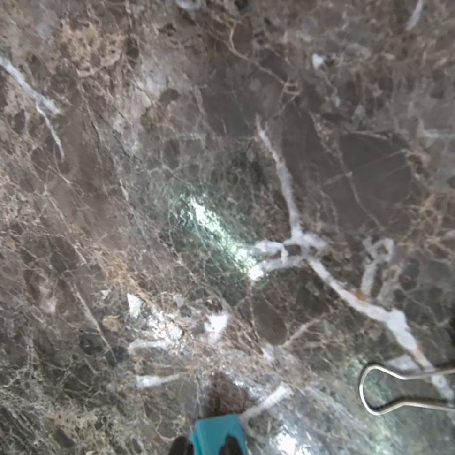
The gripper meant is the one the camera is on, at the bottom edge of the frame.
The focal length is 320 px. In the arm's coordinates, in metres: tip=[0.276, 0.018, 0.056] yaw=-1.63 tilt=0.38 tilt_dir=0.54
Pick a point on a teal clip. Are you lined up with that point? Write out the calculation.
Teal clip: pixel (219, 427)
Where the gripper would land: (228, 378)
Offset right in the image ≈ -0.003 m
Offset up in the image ≈ -0.019 m
Image right, in the arm's axes = (cos(yaw), sin(yaw)) = (cos(-1.63), sin(-1.63)) = (-0.059, -0.998)
Image up, in the arm's axes = (-sin(yaw), cos(yaw)) = (0.998, -0.059)
Move = offset right × image right + offset up × image up = -0.003 × (-0.059, -0.998) + (-0.019) × (0.998, -0.059) = (-0.019, 0.004) m
Target = tip + move = (0.276, 0.018) + (-0.019, 0.004) = (0.257, 0.022) m
Distance to move = √((-0.019)² + 0.004²) = 0.019 m
Lined up (within 0.02 m)? 0.019 < 0.02, so yes
